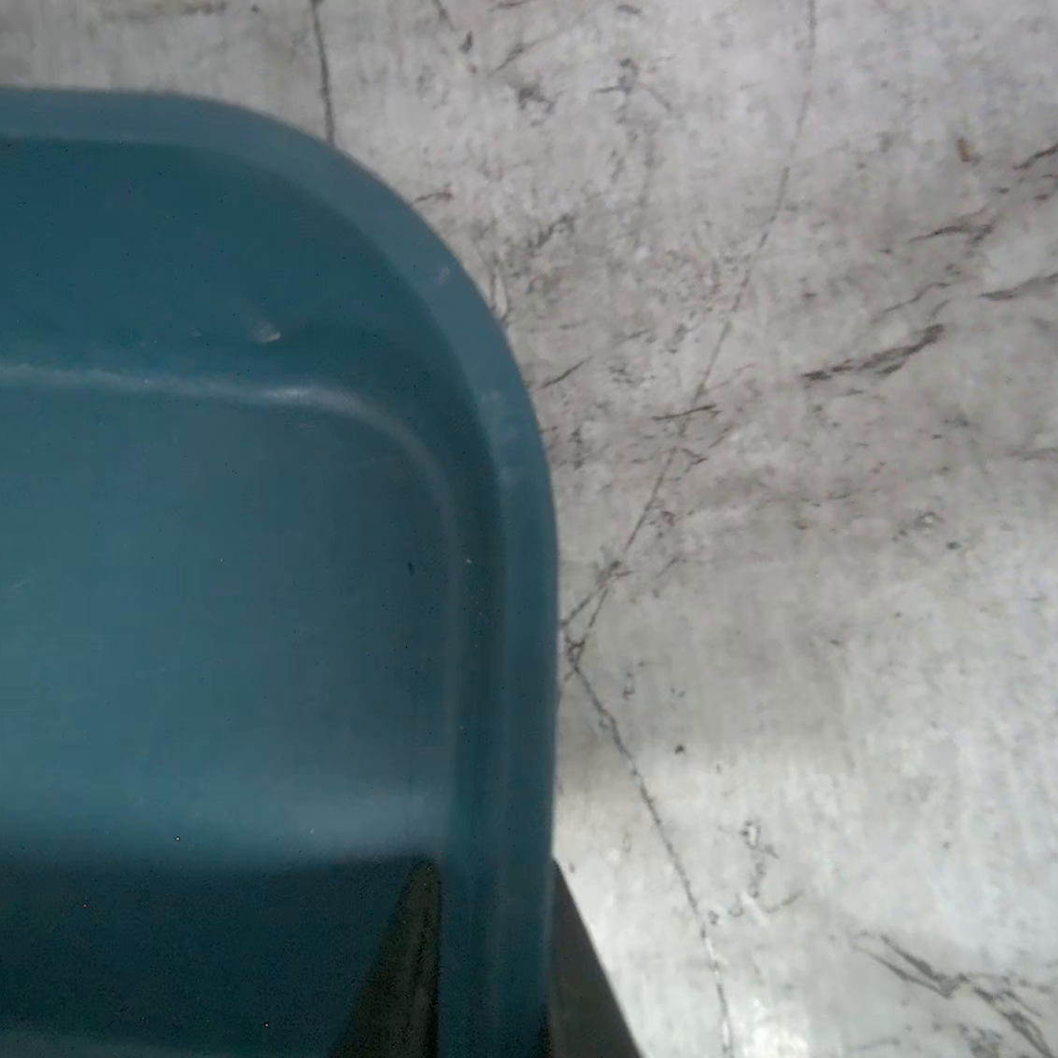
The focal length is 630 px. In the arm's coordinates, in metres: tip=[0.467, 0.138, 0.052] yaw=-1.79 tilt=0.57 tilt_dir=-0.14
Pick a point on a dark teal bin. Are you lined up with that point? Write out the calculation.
Dark teal bin: pixel (131, 677)
Where the gripper would land: (496, 822)
Error right in the picture ~ -0.078 m
Error up in the picture ~ 0.028 m
Picture right, in the arm's axes = (cos(yaw), sin(yaw)) = (cos(-1.79), sin(-1.79)) = (-0.217, -0.976)
Picture up, in the arm's axes = (-sin(yaw), cos(yaw)) = (0.976, -0.217)
Move = error right * picture right + error up * picture up = -0.078 * (-0.217, -0.976) + 0.028 * (0.976, -0.217) = (0.044, 0.070) m
Target = tip + move = (0.467, 0.138) + (0.044, 0.070) = (0.511, 0.208) m
Distance to move = sqrt(0.044**2 + 0.070**2) = 0.083 m
Lined up (within 0.02 m)? 0.083 >= 0.02, so no
